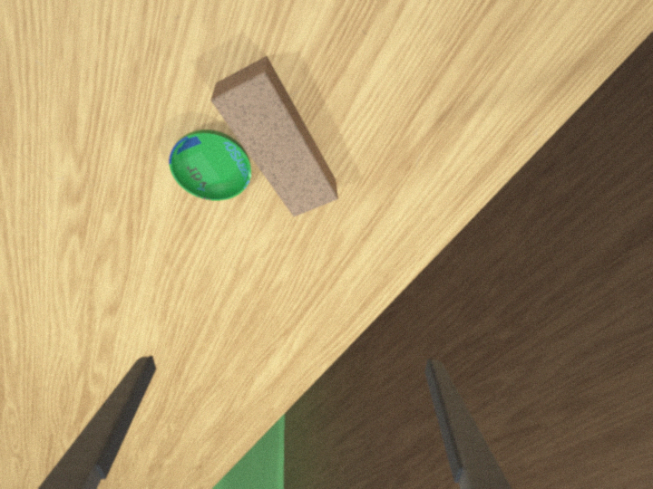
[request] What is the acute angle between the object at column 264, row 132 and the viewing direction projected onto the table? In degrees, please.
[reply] 22 deg
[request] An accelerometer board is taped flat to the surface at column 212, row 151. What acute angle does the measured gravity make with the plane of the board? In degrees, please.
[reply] 90 deg
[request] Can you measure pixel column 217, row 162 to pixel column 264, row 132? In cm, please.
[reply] 5.2 centimetres
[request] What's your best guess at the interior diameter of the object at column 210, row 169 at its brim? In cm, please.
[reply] 4.7 centimetres
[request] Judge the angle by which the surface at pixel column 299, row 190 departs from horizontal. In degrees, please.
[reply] 0 deg
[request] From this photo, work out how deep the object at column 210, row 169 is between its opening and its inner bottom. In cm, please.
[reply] 1.1 centimetres
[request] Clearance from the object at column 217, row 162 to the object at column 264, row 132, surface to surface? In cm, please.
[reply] 0.6 centimetres
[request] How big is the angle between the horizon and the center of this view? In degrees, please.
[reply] 45 deg
